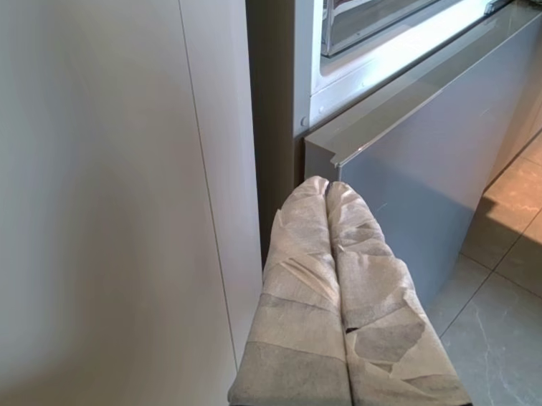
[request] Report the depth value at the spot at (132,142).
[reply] 36.8 centimeters
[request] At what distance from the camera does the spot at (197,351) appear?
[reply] 60.4 centimeters
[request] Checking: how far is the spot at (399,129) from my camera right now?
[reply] 53.9 centimeters
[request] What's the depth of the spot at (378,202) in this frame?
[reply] 59.3 centimeters
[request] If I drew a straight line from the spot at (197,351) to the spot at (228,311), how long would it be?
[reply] 6.4 centimeters
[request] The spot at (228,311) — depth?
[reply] 61.2 centimeters
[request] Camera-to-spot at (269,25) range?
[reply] 43.0 centimeters
